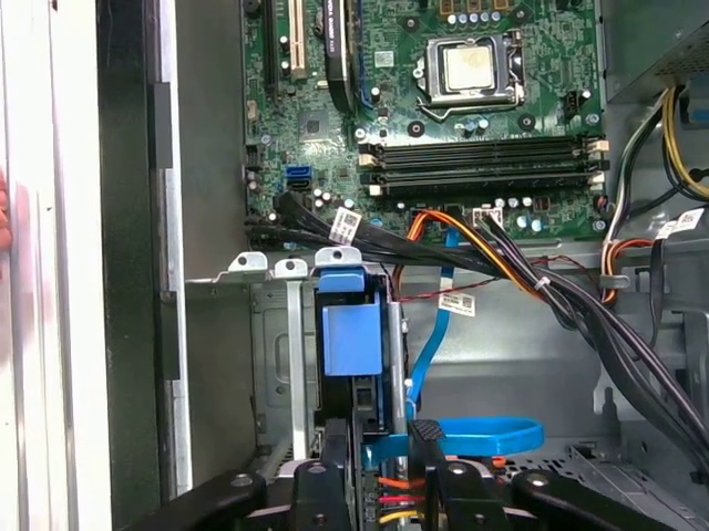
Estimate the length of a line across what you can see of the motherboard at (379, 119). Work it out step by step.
True size: about 24.4 cm
Edges: (247, 119), (602, 119)
Size in pixels = 602 - 247 = 355 px
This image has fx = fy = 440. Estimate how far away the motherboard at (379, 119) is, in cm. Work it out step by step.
Distance = focal length * true size / size in pixels = 440 * 24.4 / 355 = 30.2 cm
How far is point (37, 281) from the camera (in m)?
0.345
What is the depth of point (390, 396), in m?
0.172
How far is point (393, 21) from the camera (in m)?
0.308
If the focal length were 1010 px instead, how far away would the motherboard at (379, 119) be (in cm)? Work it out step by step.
Distance = focal length * true size / size in pixels = 1010 * 24.4 / 355 = 69.4 cm
